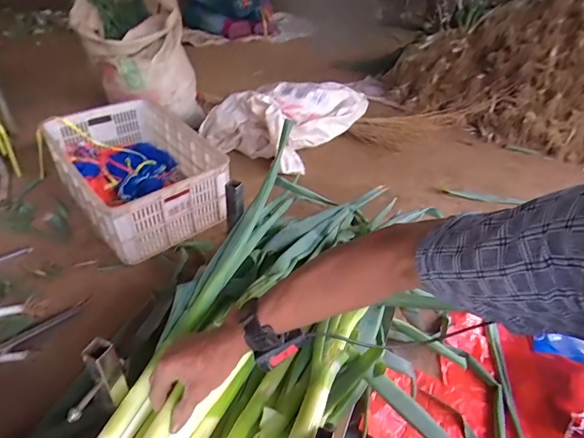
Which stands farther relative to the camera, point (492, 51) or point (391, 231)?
point (492, 51)

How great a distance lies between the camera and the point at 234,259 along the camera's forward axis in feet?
2.141

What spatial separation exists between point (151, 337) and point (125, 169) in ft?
2.135

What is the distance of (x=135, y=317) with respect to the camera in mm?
1031

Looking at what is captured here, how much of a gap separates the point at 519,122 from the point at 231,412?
2.295 m

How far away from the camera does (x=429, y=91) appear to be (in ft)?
7.766

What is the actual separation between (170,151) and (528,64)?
203.7 cm

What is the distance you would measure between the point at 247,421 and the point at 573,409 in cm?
70.5

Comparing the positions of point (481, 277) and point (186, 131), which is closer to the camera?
point (481, 277)

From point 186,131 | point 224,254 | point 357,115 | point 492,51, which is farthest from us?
point 492,51

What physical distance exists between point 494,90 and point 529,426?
70.68 inches

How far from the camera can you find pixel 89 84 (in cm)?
192.4

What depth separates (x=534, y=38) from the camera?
227.4 centimetres

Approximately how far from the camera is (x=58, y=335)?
0.931 m

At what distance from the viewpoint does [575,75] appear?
197.3 centimetres

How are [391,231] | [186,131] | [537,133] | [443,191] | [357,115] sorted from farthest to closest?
[537,133] → [357,115] → [443,191] → [186,131] → [391,231]

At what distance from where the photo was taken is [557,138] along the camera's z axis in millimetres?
2019

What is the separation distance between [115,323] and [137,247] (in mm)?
221

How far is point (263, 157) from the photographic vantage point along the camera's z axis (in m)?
1.633

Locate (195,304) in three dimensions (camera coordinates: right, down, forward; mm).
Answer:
(-150, 133, 592)

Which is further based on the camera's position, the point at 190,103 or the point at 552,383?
the point at 190,103

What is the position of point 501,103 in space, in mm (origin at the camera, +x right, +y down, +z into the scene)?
(1128, -622, 2046)

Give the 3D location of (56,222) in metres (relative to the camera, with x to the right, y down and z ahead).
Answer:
(-0.775, 0.011, 1.253)
